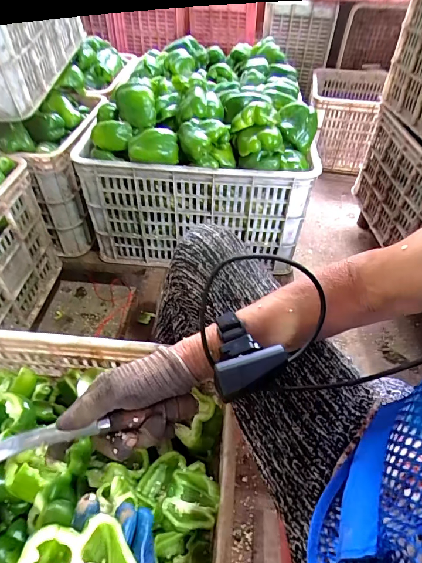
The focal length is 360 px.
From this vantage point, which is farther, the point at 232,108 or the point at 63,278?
the point at 63,278

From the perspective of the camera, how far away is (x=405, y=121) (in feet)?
2.912

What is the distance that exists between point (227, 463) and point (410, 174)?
78.6cm

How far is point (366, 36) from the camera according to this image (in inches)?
72.21

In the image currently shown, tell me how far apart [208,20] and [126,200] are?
3.304 ft

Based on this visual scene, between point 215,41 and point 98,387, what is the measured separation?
1604 millimetres

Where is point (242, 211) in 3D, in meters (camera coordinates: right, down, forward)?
(0.070, -0.153, 0.779)

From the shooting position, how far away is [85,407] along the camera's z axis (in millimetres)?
327

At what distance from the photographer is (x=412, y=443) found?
0.225 metres

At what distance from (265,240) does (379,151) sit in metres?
0.483

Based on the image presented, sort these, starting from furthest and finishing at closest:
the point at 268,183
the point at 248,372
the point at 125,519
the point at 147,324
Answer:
the point at 147,324
the point at 268,183
the point at 248,372
the point at 125,519

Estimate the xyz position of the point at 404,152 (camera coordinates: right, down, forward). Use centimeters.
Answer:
(47.8, -32.0, 88.0)

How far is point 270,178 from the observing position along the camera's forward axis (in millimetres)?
705

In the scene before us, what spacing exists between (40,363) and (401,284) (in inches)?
22.30

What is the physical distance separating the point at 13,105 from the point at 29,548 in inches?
28.08

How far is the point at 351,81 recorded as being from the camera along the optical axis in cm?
167.8

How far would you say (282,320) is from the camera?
359 mm

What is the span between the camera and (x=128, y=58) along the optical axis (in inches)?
43.70

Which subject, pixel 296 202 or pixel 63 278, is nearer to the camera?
pixel 296 202

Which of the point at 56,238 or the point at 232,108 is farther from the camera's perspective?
the point at 56,238

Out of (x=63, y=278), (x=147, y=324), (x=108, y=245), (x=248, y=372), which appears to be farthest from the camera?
(x=63, y=278)

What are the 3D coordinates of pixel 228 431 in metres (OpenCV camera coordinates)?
(0.023, 0.196, 0.465)

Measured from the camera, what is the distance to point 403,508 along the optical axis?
0.208 metres
